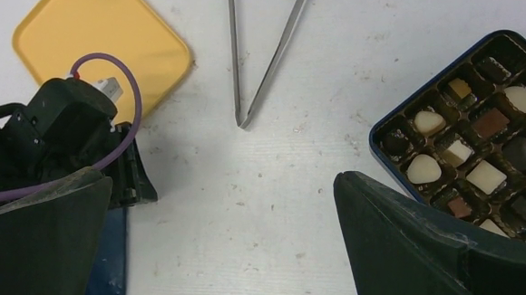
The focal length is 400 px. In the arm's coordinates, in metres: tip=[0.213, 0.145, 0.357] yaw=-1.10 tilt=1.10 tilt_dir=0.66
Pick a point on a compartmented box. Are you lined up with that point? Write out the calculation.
Compartmented box: at (493, 144)
Spot straight below the gripper: (323, 192)
Offset right in the picture ≈ 0.175 m
Offset up in the picture ≈ 0.046 m
Picture right, in the arm's axes = (cos(yaw), sin(yaw)) = (cos(-1.10), sin(-1.10)) = (0.454, -0.891)
Picture up, in the arm's axes = (-sin(yaw), cos(yaw)) = (0.891, 0.454)
Move = offset right × picture right + offset up × picture up = 0.175 × (0.454, -0.891) + 0.046 × (0.891, 0.454) = (0.120, -0.135) m
Target = tip + move = (0.213, 0.145) + (0.120, -0.135) = (0.333, 0.010) m
Distance to move = √(0.120² + (-0.135)²) = 0.181 m
Lined up (within 0.02 m)? 0.181 ≥ 0.02, so no
